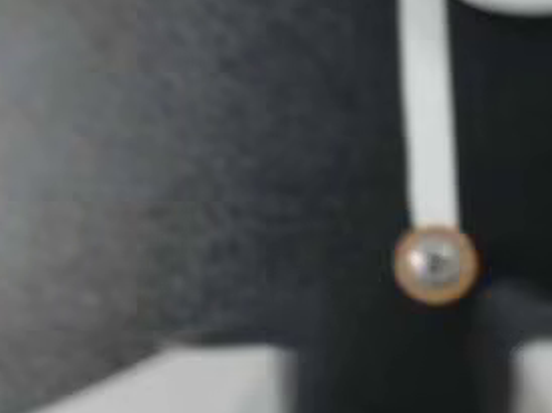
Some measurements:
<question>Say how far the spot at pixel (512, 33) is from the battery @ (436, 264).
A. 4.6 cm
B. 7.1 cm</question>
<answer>B. 7.1 cm</answer>
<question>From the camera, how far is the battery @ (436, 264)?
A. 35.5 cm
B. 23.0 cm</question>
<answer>B. 23.0 cm</answer>
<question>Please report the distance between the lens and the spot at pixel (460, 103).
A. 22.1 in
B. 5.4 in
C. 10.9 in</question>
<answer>C. 10.9 in</answer>
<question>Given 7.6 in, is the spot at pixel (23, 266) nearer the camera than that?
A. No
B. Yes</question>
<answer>A. No</answer>
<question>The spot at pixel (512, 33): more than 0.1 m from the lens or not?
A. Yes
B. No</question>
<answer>A. Yes</answer>
